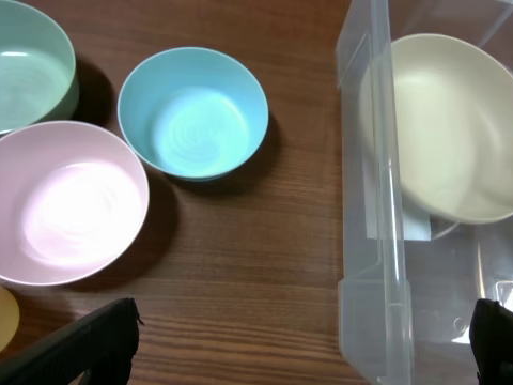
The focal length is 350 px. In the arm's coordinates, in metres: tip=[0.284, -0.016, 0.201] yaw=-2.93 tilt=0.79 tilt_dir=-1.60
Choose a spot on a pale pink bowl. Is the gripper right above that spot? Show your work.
Pale pink bowl: at (57, 186)
Going straight down, the gripper lands at: (245, 306)
Offset right in the picture ≈ -0.159 m
Offset up in the picture ≈ 0.092 m
Picture right, in the arm's axes = (cos(yaw), sin(yaw)) = (cos(-2.93), sin(-2.93)) = (-0.978, -0.210)
Picture up, in the arm's axes = (-sin(yaw), cos(yaw)) = (0.210, -0.978)
Move = offset right × picture right + offset up × picture up = -0.159 × (-0.978, -0.210) + 0.092 × (0.210, -0.978) = (0.175, -0.057) m
New position = tip + move = (0.284, -0.016) + (0.175, -0.057) = (0.459, -0.073) m
Length of the move = √(0.175² + (-0.057)²) = 0.184 m
Lined up (within 0.02 m)? 0.184 ≥ 0.02, so no
